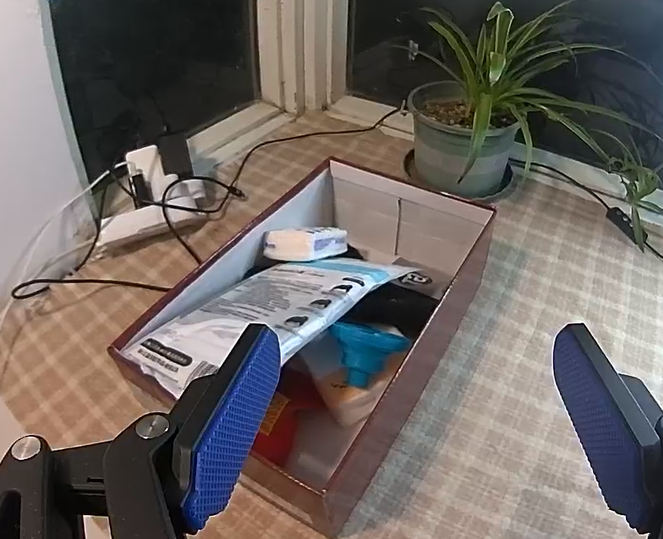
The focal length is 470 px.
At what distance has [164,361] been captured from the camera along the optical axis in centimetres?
30.0

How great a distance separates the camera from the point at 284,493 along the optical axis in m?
0.278

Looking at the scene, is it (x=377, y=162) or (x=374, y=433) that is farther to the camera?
(x=377, y=162)

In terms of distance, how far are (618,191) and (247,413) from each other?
2.170 feet

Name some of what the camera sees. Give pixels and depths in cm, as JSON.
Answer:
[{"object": "checked table", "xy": [503, 501], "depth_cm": 31.7}]

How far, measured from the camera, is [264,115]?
0.765 meters

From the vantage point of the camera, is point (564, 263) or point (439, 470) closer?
point (439, 470)

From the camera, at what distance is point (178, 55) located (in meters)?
0.603

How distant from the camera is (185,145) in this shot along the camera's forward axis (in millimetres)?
576

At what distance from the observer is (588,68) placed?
1.743 feet

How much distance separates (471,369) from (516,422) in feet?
0.219

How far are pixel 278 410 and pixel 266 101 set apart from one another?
0.598 metres

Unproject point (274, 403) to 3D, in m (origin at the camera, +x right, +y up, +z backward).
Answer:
(-0.045, -0.101, -0.348)

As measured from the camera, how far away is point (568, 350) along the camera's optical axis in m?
0.102

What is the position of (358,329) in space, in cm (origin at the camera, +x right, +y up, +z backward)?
(1.8, -4.3, -33.6)

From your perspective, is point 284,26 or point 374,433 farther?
point 284,26

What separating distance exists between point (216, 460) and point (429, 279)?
421 millimetres

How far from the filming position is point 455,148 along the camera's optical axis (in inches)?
21.14
